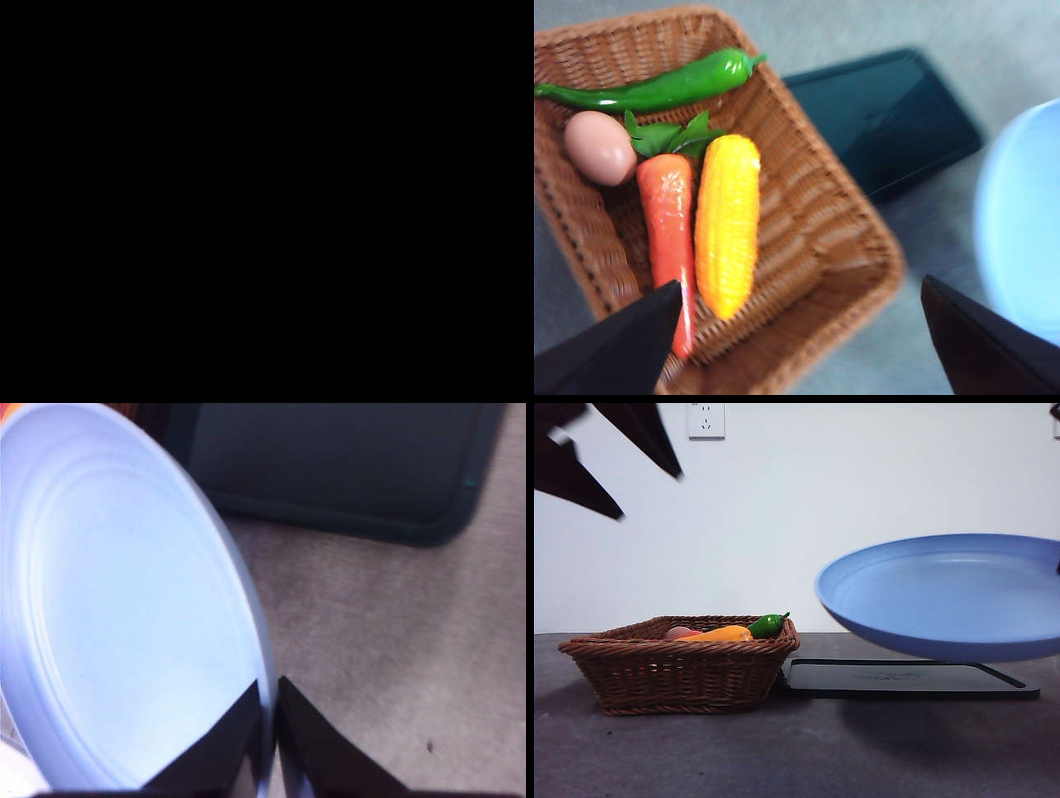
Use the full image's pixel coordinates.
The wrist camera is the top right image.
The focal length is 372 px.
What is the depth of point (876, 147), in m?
0.403
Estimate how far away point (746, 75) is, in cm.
31.7
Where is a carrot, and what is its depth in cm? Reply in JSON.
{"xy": [667, 234], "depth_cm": 26.1}
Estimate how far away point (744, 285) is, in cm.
26.2
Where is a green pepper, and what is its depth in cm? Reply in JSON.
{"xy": [669, 85], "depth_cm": 30.9}
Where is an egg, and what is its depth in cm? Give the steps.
Position in the image: (599, 147)
Opposite edges: (580, 112), (619, 182)
Span in pixels = sqrt((619 - 580)**2 + (182 - 112)**2) = 80 px
Actual span ~ 5.6 cm
Depth = focal length * actual span / span in pixels = 372 * 5.6 / 80 = 26.0 cm
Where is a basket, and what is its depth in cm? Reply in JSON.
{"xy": [806, 221], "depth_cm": 32.5}
